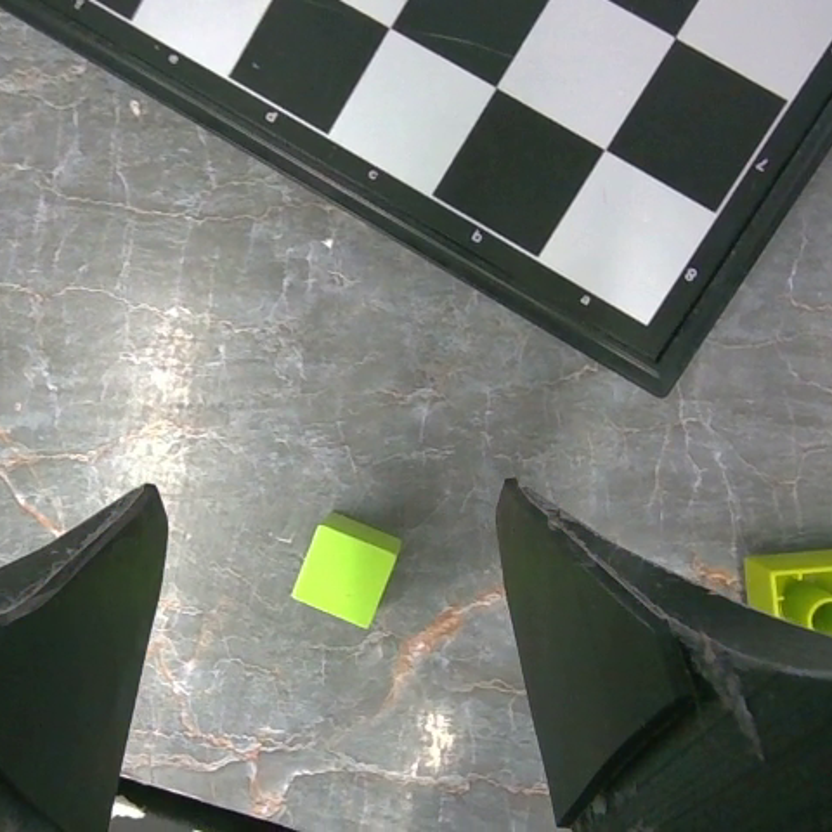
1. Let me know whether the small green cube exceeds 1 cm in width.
Yes.
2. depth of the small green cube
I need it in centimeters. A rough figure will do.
22 cm.
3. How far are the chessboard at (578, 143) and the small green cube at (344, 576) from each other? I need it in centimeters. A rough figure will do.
14 cm.
